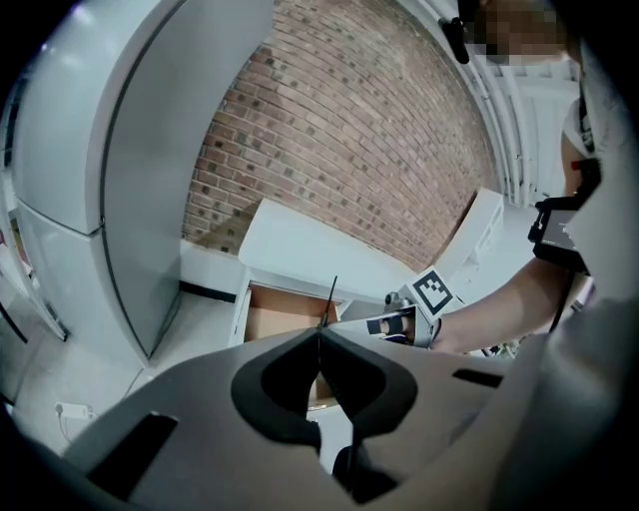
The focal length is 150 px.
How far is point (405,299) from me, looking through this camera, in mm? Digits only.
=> 194
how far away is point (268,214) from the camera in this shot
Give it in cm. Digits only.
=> 53.9
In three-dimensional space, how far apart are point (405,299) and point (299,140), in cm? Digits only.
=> 81.0
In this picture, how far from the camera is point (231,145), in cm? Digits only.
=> 56.7
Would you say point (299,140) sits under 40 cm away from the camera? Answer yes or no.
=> no
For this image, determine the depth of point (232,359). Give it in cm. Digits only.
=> 5.8
